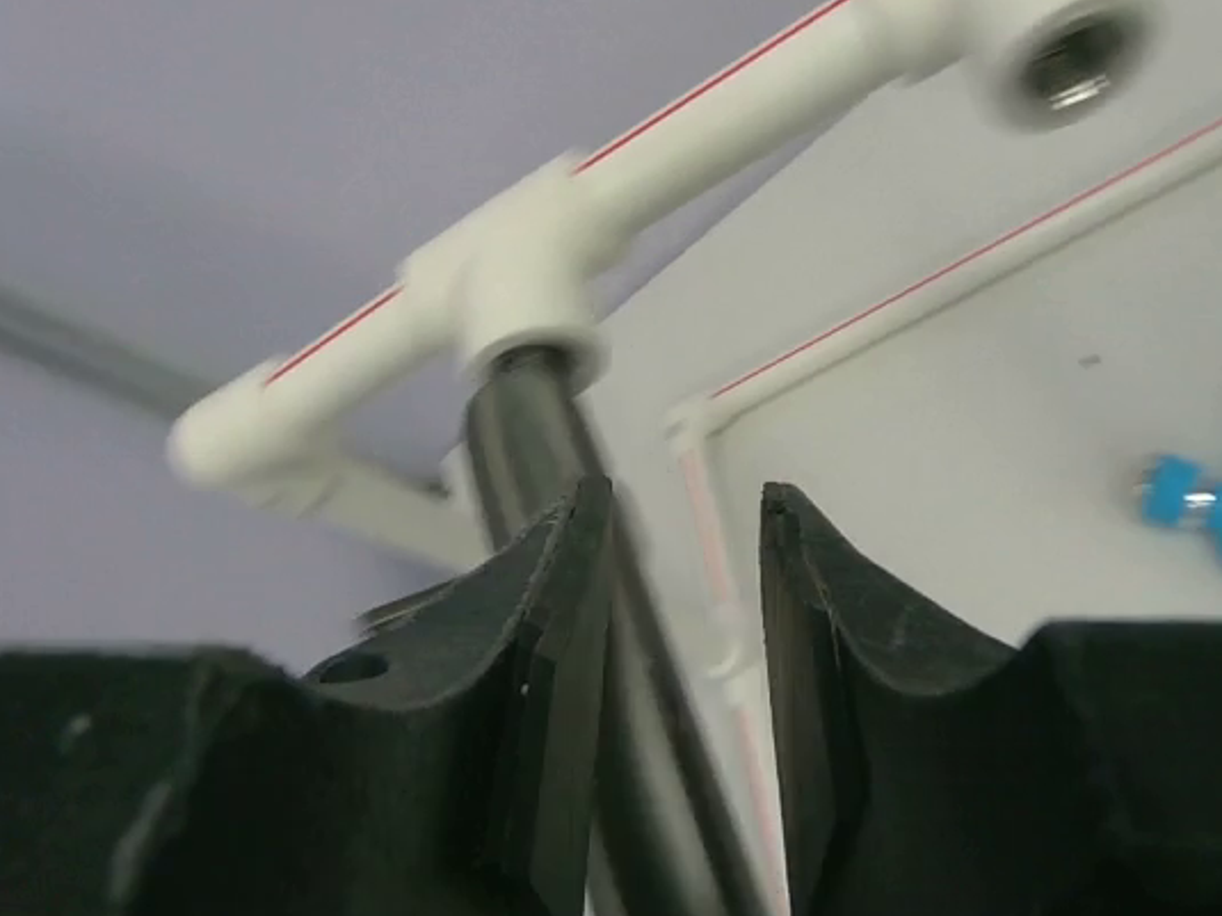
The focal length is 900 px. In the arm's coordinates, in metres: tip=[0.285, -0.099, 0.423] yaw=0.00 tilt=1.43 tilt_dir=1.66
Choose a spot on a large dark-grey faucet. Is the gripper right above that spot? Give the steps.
Large dark-grey faucet: at (521, 446)
Going straight down, the gripper lands at: (1109, 764)
Gap right in the picture ≈ -0.063 m
Gap up in the picture ≈ 0.036 m
Picture right, in the arm's axes = (cos(yaw), sin(yaw)) = (cos(0.00), sin(0.00)) = (1.000, 0.000)
Picture up, in the arm's axes = (-sin(yaw), cos(yaw)) = (0.000, 1.000)
Move = gap right × picture right + gap up × picture up = -0.063 × (1.000, 0.000) + 0.036 × (0.000, 1.000) = (-0.063, 0.036) m
Target = tip + move = (0.285, -0.099) + (-0.063, 0.036) = (0.222, -0.063) m
Length of the move = √((-0.063)² + 0.036²) = 0.073 m
Lined up (within 0.02 m)? 0.073 ≥ 0.02, so no
